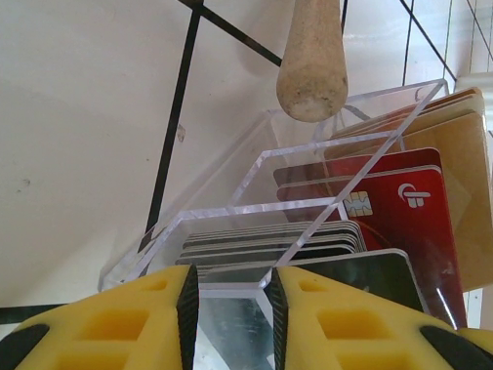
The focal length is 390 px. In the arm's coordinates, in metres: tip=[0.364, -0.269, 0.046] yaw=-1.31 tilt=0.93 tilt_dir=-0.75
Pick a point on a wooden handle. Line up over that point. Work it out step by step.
Wooden handle: pixel (312, 87)
Spot straight below the gripper: (225, 280)
Error right in the image ≈ 0.033 m
Error up in the image ≈ 0.050 m
Image right, in the arm's axes = (cos(yaw), sin(yaw)) = (cos(-1.31), sin(-1.31)) = (0.258, -0.966)
Image up, in the arm's axes = (-sin(yaw), cos(yaw)) = (0.966, 0.258)
Move = error right * image right + error up * image up = 0.033 * (0.258, -0.966) + 0.050 * (0.966, 0.258) = (0.057, -0.019) m
Target = tip + move = (0.364, -0.269) + (0.057, -0.019) = (0.421, -0.288) m
Length of the move = sqrt(0.057^2 + (-0.019)^2) = 0.060 m
Lined up already (within 0.02 m)? 0.060 >= 0.02, so no
